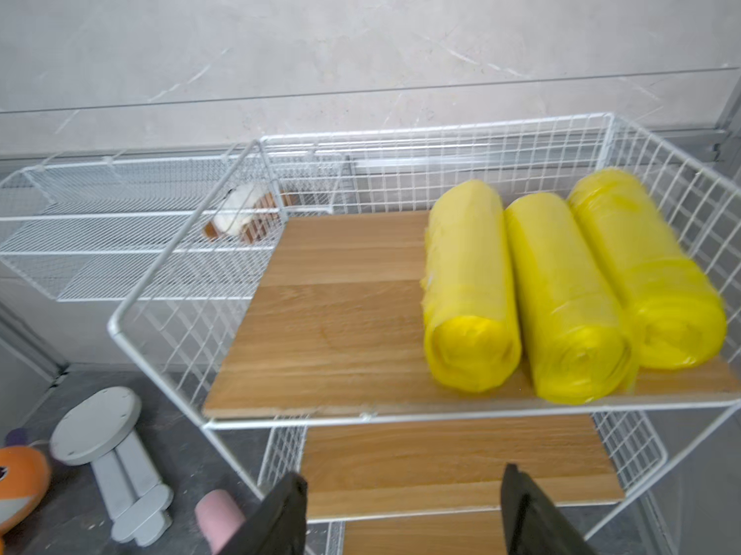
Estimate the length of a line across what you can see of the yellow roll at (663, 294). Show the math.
True span ≈ 12.9 cm
Edge pixels: (608, 169), (695, 365)
Span in pixels = √((695 - 608)² + (365 - 169)²) = 214 px
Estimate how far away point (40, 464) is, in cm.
53.3
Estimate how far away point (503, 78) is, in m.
0.36
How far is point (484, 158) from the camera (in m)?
0.39
